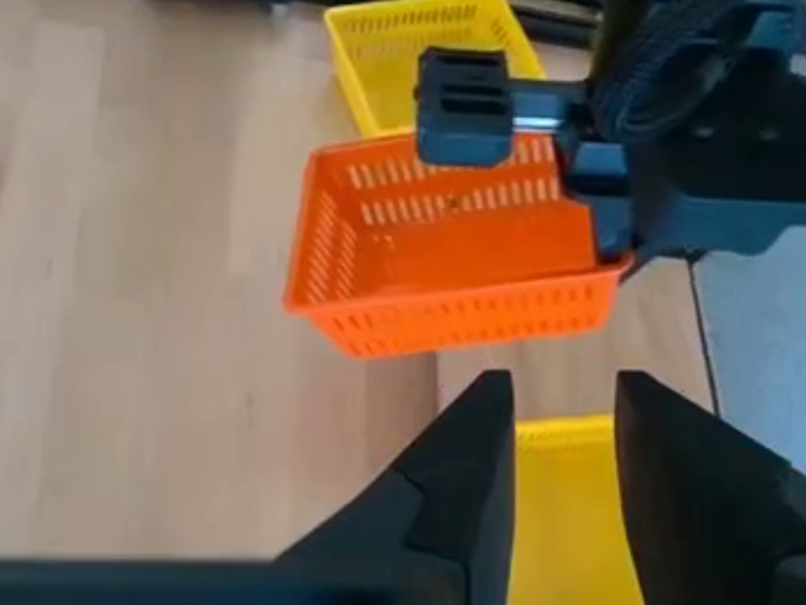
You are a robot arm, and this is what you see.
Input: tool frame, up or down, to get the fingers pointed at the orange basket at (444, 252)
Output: down
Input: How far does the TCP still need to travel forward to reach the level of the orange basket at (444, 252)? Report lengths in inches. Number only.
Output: 11.1
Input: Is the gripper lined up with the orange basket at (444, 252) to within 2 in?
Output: Nope.
